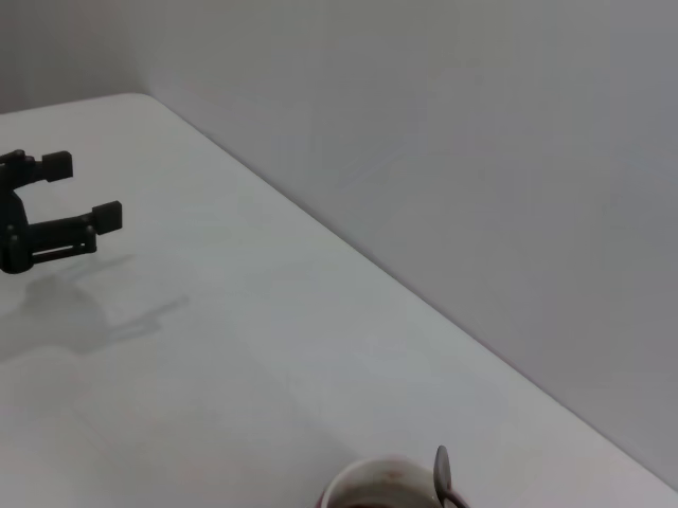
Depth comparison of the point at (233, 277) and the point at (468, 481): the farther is the point at (233, 277).
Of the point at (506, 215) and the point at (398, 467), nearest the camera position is the point at (398, 467).
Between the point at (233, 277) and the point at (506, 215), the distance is 23 centimeters.
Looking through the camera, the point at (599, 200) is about 41 centimeters away.
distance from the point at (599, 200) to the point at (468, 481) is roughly 20 centimeters
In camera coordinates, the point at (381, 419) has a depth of 45 centimeters.
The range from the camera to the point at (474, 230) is 49 centimeters.
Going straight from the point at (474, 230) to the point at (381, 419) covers 16 centimeters.
